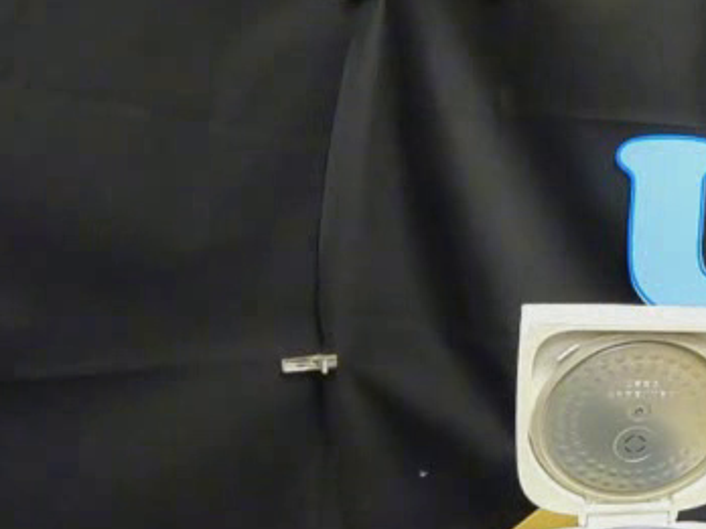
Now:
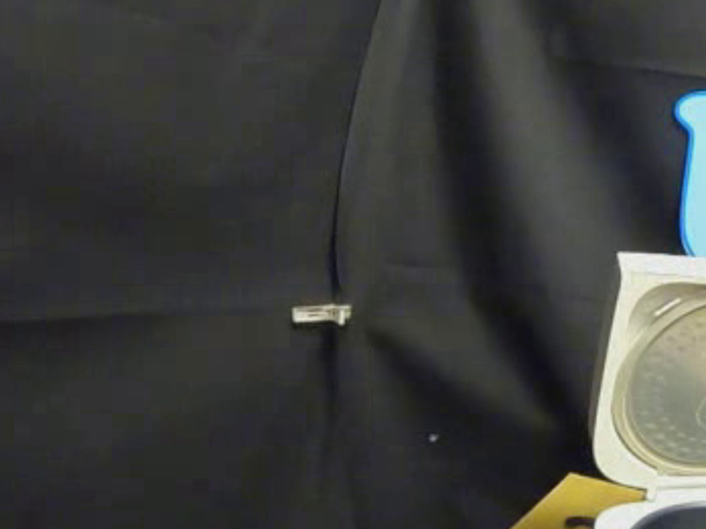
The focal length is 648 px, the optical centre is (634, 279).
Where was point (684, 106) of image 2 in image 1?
[624, 152]
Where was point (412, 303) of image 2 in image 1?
[391, 350]
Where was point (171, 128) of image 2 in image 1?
[155, 204]
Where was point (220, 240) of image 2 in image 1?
[208, 300]
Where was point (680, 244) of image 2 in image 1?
[624, 285]
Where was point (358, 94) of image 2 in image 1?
[329, 157]
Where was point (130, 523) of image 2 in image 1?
out of view
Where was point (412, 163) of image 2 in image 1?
[383, 218]
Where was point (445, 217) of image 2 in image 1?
[416, 268]
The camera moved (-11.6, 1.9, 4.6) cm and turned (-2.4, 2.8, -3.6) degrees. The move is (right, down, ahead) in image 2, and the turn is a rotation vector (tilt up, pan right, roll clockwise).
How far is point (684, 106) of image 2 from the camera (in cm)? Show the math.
In image 1: (624, 152)
Lens distortion: too large to triangulate
Depth ≈ 88.4 cm
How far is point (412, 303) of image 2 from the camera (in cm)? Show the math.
In image 1: (391, 350)
Lens distortion: too large to triangulate
Depth ≈ 96.8 cm
